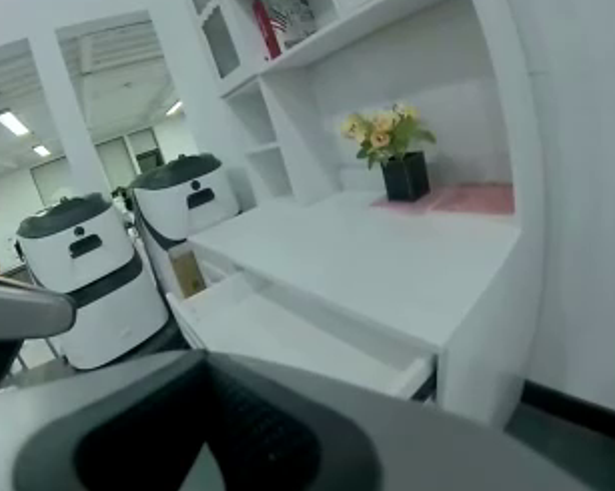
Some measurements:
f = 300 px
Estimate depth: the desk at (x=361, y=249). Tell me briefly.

It's about 72 centimetres away.

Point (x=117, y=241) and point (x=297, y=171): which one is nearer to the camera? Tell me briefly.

That would be point (x=297, y=171).

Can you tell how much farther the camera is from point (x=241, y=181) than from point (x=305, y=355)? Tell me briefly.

125 centimetres more distance.

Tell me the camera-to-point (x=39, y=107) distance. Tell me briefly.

About 255 centimetres from the camera.

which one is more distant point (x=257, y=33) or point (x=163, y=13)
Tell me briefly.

Point (x=163, y=13) is the farther one.

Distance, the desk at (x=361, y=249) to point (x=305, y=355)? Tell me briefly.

Approximately 26 centimetres.

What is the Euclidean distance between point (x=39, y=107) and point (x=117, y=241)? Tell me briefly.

Around 314 centimetres, point to point.

